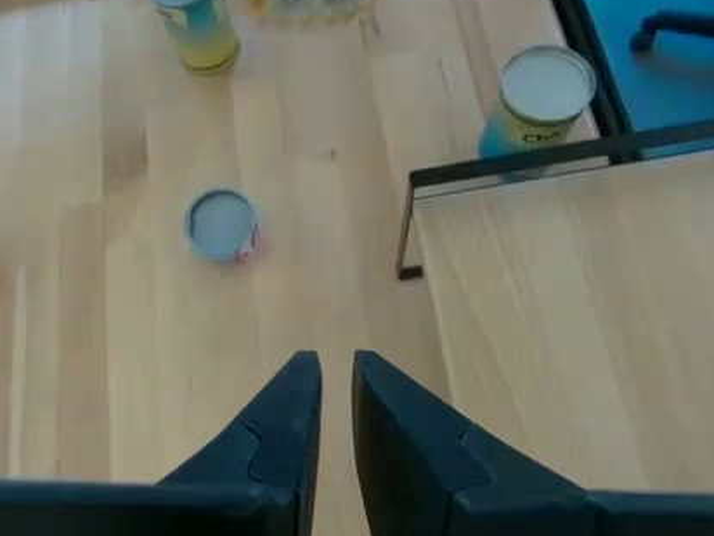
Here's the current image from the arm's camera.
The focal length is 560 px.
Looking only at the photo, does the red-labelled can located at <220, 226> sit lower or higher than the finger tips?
Higher
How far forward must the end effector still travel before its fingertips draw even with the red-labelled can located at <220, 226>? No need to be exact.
40 centimetres
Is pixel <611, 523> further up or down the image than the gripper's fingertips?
Down
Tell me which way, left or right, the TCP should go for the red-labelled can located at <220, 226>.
Left
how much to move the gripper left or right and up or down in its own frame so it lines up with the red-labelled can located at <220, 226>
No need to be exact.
Left 7 centimetres, then down 7 centimetres
